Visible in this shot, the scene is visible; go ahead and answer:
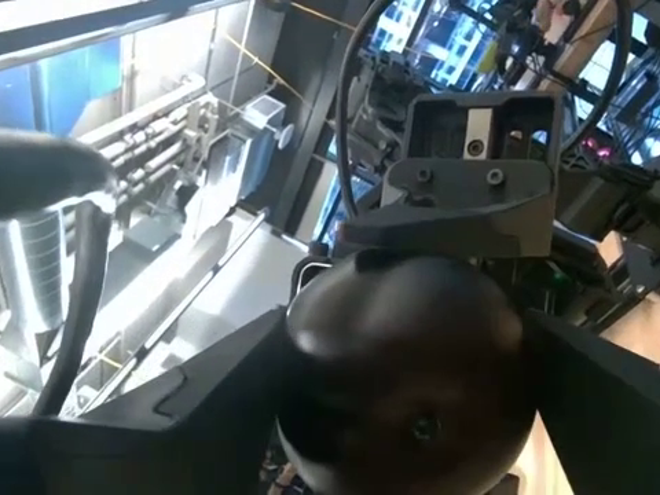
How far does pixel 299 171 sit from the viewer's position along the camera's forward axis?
4.875m

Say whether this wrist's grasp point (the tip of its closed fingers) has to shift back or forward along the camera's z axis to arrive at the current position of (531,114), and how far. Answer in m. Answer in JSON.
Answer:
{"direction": "forward", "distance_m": 0.052}

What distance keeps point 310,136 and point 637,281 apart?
14.321 ft

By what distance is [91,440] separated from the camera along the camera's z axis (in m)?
0.042

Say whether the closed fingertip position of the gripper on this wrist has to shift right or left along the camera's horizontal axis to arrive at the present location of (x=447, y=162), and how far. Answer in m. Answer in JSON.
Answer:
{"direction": "right", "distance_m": 0.021}

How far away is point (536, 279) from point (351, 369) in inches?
8.90

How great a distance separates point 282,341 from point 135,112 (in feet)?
12.892

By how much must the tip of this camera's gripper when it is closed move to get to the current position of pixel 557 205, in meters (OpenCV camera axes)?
(0.227, -0.066, 0.354)

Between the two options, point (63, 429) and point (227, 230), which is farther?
point (227, 230)

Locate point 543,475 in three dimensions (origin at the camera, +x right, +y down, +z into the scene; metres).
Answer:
(0.269, 0.287, 0.530)

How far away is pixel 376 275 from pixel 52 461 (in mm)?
66

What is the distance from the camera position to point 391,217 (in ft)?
0.343

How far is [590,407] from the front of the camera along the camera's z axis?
73mm

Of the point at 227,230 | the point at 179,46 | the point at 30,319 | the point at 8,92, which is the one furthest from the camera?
the point at 227,230

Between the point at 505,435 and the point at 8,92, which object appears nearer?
the point at 505,435

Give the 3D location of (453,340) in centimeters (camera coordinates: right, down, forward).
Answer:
(2.4, 1.8, 8.4)

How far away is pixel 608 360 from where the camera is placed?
0.236ft

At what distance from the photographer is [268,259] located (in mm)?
4951

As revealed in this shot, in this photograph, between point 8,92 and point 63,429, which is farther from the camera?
point 8,92

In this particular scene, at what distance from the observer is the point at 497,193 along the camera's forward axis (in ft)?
0.472

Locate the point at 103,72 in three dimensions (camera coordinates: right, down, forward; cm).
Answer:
(-118.0, -92.0, 245.0)

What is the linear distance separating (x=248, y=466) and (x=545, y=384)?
61 millimetres

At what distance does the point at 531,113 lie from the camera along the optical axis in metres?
0.160

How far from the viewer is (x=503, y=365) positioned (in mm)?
85

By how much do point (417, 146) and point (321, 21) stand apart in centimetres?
438.9

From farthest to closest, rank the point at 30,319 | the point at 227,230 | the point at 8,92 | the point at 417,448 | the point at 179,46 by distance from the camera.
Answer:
the point at 227,230, the point at 179,46, the point at 30,319, the point at 8,92, the point at 417,448

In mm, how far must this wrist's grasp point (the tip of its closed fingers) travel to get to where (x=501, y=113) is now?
102
